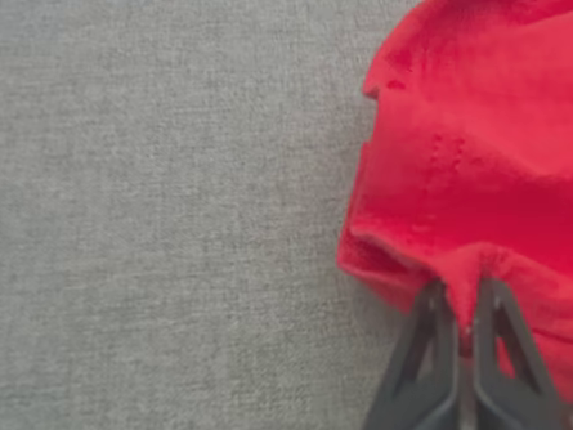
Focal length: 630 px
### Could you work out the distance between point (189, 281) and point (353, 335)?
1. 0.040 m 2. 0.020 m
1. 0.040 m

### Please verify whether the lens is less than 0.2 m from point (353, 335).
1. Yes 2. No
1. Yes

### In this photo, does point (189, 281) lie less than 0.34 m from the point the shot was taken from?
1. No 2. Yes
2. Yes

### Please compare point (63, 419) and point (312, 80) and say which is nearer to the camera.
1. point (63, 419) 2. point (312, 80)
1. point (63, 419)

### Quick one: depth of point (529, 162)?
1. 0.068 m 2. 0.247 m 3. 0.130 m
3. 0.130 m

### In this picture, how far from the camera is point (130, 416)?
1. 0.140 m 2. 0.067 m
1. 0.140 m

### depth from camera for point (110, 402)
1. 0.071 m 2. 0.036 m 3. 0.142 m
3. 0.142 m

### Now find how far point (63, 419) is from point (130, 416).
0.013 m

